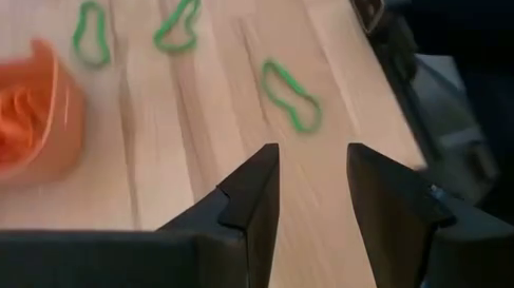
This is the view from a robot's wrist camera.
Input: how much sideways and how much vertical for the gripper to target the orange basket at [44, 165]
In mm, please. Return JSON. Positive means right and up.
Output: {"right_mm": -173, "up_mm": -63}
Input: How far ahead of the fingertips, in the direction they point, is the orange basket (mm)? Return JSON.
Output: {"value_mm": 107}
